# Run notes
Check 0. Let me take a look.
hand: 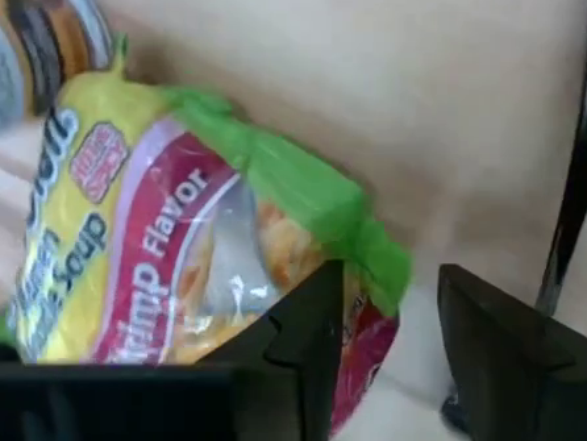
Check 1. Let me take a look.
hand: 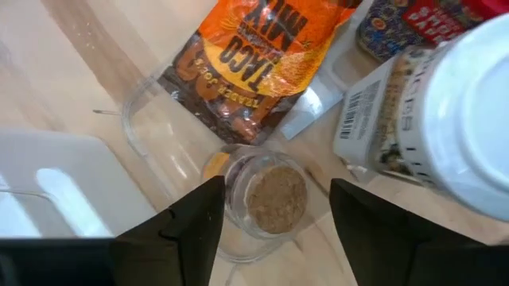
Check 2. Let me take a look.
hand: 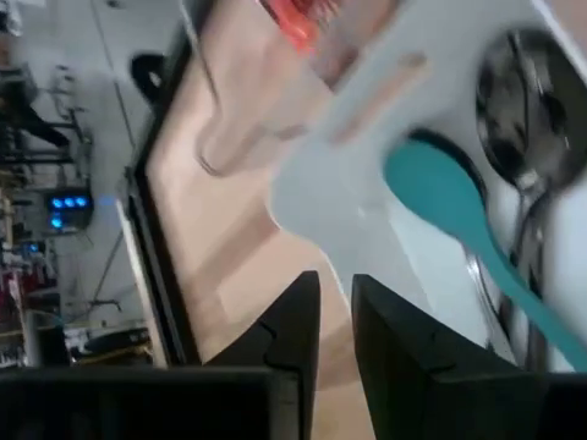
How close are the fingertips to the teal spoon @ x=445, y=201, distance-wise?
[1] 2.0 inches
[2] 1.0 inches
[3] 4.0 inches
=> [3]
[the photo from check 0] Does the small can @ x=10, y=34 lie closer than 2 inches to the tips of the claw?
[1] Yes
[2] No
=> [2]
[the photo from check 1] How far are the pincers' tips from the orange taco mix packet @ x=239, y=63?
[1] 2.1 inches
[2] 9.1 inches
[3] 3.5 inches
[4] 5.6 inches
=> [3]
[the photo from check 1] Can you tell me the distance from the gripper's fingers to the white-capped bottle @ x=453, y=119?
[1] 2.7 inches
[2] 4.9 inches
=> [1]
